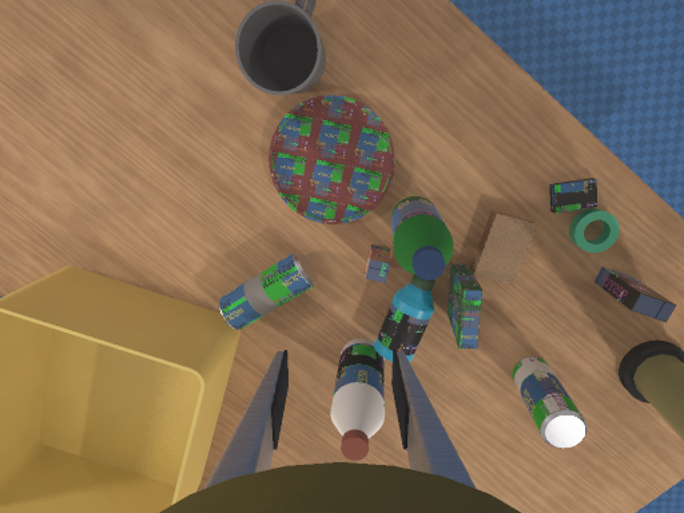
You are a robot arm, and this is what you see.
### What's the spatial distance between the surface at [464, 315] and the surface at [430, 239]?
13.9cm

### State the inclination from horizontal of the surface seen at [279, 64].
0 deg

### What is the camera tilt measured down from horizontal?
73 deg

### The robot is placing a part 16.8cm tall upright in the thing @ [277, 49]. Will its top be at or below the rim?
nope

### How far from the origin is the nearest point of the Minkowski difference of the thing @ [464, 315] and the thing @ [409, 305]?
2.2cm

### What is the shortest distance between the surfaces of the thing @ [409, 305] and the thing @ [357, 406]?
0.8cm

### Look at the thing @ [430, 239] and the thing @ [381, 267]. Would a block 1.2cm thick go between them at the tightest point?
yep

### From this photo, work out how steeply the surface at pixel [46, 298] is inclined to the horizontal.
90 deg

